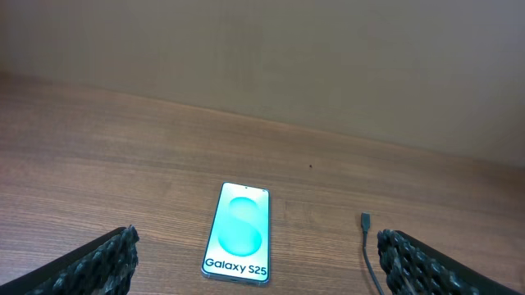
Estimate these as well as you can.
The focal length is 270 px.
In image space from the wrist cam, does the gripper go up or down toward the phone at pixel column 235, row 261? down
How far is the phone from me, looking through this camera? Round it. 28 cm
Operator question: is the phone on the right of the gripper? no
